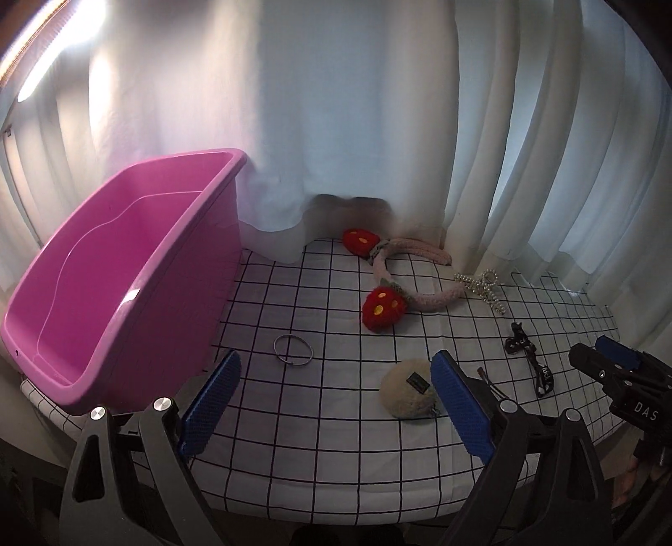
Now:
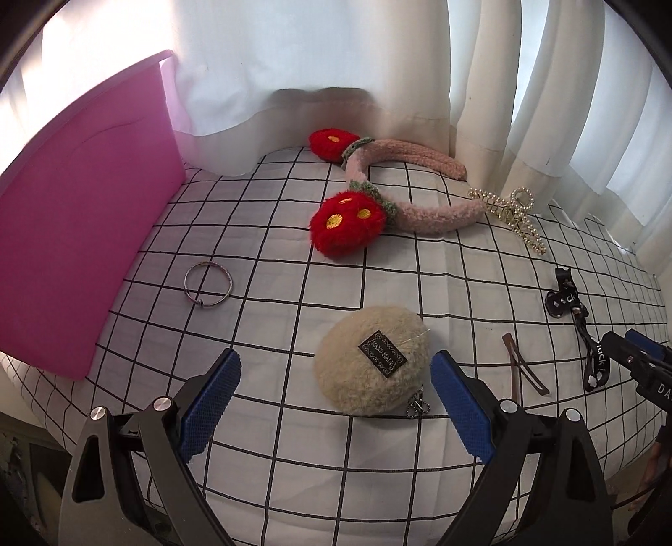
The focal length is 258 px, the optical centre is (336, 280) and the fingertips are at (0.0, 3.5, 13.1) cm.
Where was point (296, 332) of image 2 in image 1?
[361, 378]
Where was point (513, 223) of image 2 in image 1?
[483, 295]
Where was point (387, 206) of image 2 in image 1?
[407, 298]
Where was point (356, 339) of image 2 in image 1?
[404, 377]
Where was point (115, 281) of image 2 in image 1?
[205, 344]
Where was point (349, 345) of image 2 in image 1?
[401, 380]
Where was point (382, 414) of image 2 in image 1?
[417, 417]
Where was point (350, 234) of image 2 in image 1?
[388, 318]
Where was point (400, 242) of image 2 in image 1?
[413, 317]
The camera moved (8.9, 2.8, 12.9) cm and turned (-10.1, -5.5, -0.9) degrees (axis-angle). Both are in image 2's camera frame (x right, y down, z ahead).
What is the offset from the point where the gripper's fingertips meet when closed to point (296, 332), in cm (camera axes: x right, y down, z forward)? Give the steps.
Same point in image 1: (361, 378)
Lens distortion: small
Without the rotation = (361, 378) rotated by (10.1, 5.5, 0.9) degrees = (383, 330)
Parallax in x = 383 - 296 = 87 px
Pixels from centre = 383 - 336 = 47 px
Depth = (focal length × move right - pixels from centre × move ahead) / parallax = (258 × 8.9 - 47 × 12.9) / 87 = (2296.2 - 606.3) / 87 = 1689.9 / 87 = 19.4 cm
Right of the camera = (x - centre x) × depth / focal length = (296 - 336) × 19.4 / 258 = -3.0 cm
Down from the camera = (y - centre y) × depth / focal length = (332 - 280) × 19.4 / 258 = 3.9 cm
Offset = (right, down, depth) - fingertips = (-3.0, 3.9, 19.4) - (0.0, 3.5, 13.1) = (-3.0, 0.4, 6.3) cm
Is that point where the fingertips would close? no
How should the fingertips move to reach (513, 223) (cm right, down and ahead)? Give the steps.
Same point in image 1: (483, 295)
Lens distortion: too large to triangulate
Depth ≈ 24.0 cm
Right of the camera ≈ 20.3 cm
Down from the camera ≈ -6.6 cm
Offset = (right, down, depth) - fingertips = (20.3, -6.6, 24.0) - (0.0, 3.5, 13.1) = (20.3, -10.1, 10.9) cm
Is that point where the fingertips would close? no
